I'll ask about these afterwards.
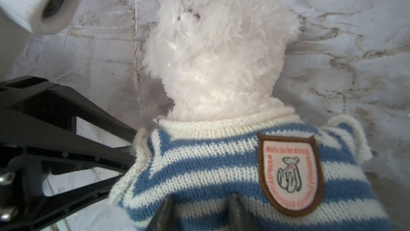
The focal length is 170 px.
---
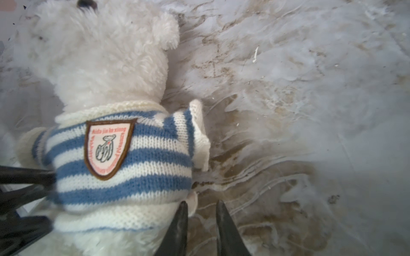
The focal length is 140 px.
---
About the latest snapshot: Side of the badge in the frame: left.
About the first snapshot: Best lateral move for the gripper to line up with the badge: right.
